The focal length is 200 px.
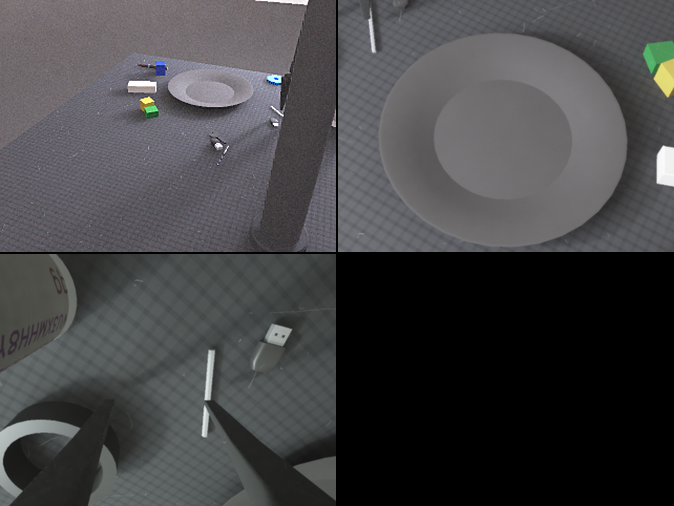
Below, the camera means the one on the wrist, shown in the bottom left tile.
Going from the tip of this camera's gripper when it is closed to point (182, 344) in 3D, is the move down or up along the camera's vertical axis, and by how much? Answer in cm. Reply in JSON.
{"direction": "up", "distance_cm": 4.0}

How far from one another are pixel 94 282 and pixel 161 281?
0.041m

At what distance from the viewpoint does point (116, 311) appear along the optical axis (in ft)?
0.410

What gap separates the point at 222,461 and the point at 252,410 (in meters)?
0.059

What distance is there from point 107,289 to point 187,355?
0.069 metres

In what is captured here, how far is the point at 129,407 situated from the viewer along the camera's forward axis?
6.16 inches

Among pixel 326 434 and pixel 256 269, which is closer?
pixel 256 269

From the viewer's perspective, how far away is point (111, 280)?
0.117 m

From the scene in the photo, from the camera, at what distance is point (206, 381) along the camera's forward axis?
155mm

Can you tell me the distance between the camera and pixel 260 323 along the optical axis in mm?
141

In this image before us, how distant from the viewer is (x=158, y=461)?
185 mm

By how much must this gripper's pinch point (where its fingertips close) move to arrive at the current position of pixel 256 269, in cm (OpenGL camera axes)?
(5.9, 8.2, 1.8)

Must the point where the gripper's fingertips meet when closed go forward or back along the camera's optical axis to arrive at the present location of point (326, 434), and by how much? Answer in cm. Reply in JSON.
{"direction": "forward", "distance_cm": 4.8}

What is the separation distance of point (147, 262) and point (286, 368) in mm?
124

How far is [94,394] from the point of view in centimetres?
14.8

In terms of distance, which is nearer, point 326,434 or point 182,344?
point 182,344

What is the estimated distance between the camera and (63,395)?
0.145m

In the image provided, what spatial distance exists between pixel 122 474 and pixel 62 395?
3.84 inches

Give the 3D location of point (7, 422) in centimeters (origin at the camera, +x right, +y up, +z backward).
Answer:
(-13.2, -3.5, -14.9)

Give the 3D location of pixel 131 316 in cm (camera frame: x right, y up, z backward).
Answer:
(-2.4, 4.2, -12.7)

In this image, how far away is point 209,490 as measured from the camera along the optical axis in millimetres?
211

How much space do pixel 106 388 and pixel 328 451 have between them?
21.1 cm

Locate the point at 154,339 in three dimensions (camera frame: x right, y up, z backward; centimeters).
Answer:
(-1.0, 2.8, -13.6)
